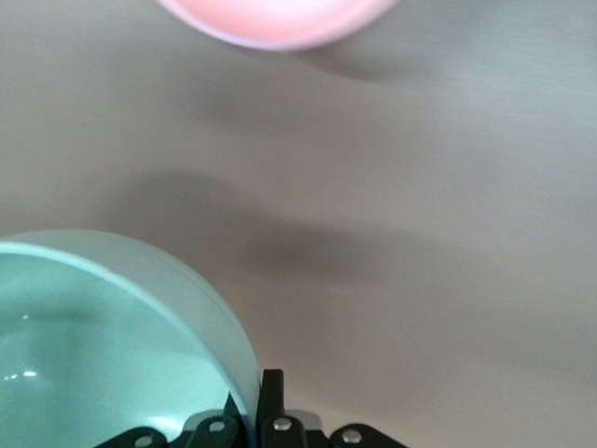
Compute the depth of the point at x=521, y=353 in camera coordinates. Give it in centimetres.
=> 25.0
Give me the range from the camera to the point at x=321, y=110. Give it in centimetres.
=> 22.8
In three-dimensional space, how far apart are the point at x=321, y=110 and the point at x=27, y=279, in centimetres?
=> 16.0
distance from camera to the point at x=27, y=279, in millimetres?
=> 161
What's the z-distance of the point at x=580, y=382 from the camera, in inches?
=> 9.7
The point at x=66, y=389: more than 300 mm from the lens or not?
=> No
